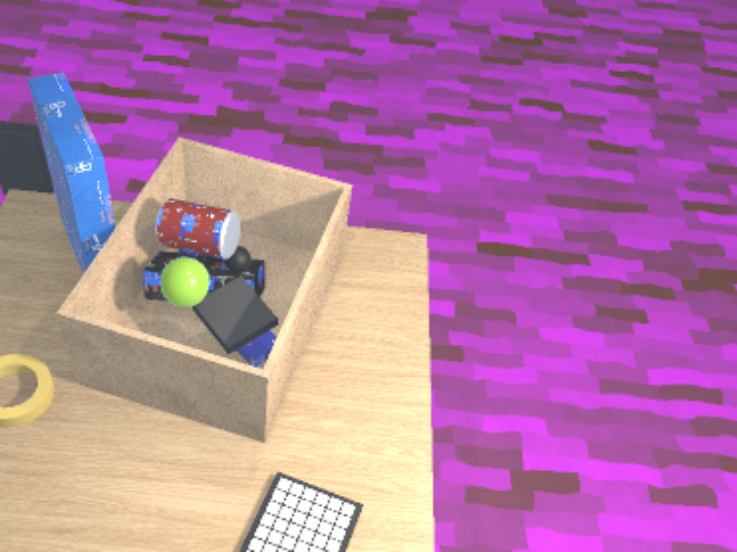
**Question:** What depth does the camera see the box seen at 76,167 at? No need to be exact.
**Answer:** around 1.1 m

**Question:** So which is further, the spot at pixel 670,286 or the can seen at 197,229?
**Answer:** the spot at pixel 670,286

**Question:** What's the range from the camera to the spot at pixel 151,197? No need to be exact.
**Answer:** around 1.2 m

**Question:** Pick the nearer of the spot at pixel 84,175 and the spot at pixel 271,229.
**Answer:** the spot at pixel 84,175

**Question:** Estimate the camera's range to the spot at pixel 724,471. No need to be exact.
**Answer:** around 2.3 m

